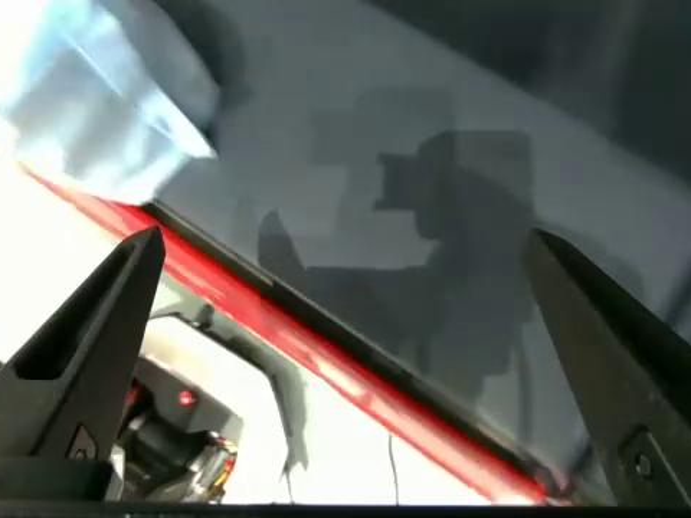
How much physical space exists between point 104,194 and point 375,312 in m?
0.12

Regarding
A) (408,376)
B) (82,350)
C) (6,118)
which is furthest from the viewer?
(408,376)

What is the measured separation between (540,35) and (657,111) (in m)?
0.06

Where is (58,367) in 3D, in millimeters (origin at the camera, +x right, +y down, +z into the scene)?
(-51, 20, 81)

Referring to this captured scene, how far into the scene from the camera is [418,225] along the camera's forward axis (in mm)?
210

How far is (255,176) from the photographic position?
215 mm

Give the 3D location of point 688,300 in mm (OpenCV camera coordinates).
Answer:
(137, 16, 202)

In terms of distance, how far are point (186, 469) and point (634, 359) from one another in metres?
0.92

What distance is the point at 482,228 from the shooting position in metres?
0.21

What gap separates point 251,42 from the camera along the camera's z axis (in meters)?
0.22

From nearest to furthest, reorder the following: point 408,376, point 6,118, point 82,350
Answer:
point 82,350 → point 6,118 → point 408,376

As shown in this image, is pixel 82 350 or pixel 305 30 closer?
pixel 82 350

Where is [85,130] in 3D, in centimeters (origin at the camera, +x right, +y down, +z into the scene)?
(-8.6, -4.3, 15.1)

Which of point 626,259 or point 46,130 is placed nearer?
point 46,130

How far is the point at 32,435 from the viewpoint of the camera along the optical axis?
64 millimetres

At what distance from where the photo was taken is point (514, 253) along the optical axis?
20.7cm

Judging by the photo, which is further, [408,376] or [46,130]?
[408,376]

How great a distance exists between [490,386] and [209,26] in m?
0.21

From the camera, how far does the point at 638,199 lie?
0.21 meters

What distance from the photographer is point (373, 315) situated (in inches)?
8.06

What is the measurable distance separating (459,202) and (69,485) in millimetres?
182

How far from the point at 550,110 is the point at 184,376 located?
2.624 ft

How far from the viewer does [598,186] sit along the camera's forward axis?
21.0 cm
